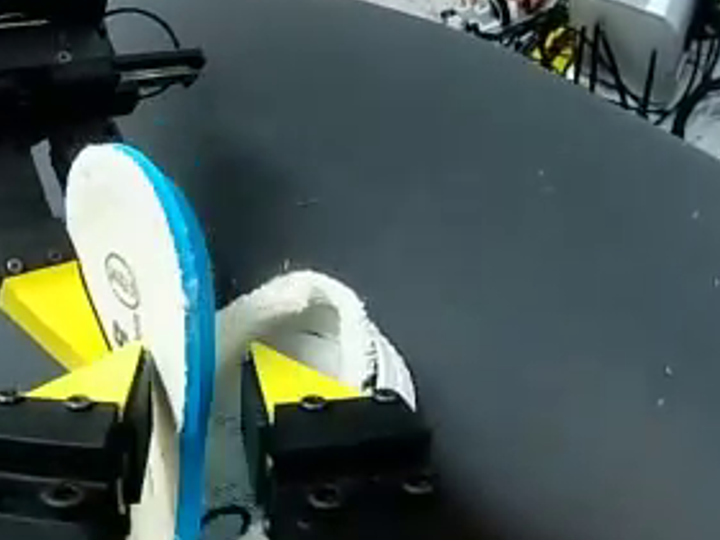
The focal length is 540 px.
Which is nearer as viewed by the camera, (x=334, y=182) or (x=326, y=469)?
(x=326, y=469)

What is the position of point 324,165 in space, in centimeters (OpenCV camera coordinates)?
(-1.7, -5.0, 25.6)

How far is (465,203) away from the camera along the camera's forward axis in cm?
22.5

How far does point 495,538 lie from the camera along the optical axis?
16.4cm

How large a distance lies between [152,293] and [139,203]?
2.0 centimetres

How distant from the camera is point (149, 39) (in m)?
0.364

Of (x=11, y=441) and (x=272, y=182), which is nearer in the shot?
(x=11, y=441)

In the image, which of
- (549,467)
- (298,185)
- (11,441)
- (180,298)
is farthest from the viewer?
(298,185)

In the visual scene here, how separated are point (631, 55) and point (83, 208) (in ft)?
3.315

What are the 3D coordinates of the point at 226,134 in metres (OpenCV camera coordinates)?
(-0.073, -0.075, 0.286)

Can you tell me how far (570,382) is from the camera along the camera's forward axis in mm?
181

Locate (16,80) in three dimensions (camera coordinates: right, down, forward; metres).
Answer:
(-0.096, -0.052, 0.123)

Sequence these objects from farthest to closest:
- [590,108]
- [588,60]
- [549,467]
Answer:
[588,60] > [590,108] > [549,467]

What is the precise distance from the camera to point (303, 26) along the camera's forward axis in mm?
311

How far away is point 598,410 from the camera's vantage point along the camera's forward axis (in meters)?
0.173

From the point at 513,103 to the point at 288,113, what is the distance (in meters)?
0.120

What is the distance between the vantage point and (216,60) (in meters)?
0.321

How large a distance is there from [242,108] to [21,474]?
257 millimetres

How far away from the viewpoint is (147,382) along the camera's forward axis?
4.23 inches

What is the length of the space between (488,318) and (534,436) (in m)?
0.048

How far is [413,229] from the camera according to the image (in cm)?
22.7

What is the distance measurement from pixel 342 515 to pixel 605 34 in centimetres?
102.7

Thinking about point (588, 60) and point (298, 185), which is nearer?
point (298, 185)
